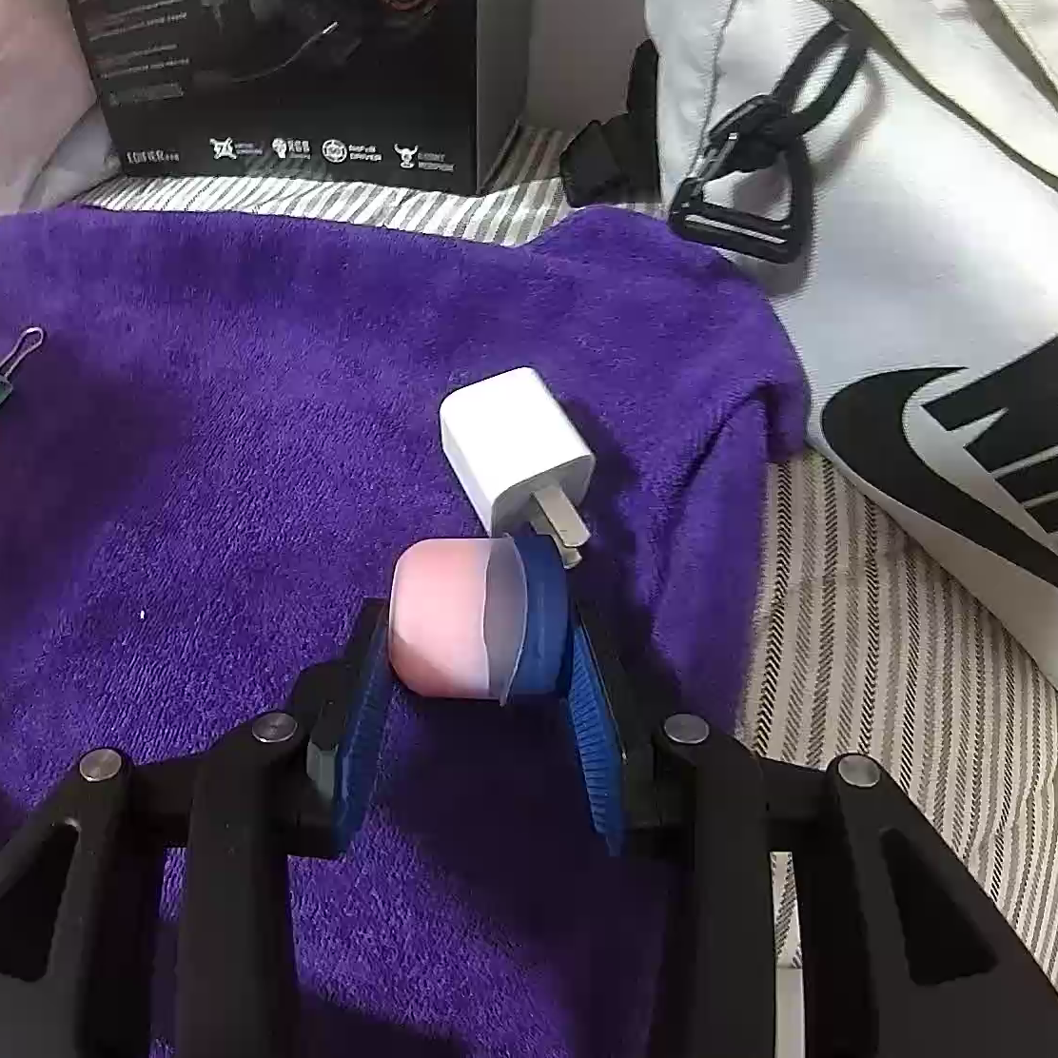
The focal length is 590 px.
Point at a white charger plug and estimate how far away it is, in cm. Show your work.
Location: (523, 467)
Edges: (479, 382), (577, 562)
Apparent span = √((577 - 479)² + (562 - 382)²) = 205 px
True span ≈ 4.6 cm
Distance = focal length × true span / apparent span = 590 × 4.6 / 205 = 13.2 cm
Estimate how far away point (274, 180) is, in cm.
24.5
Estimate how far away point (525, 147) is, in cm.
25.9
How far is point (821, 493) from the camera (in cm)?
15.5
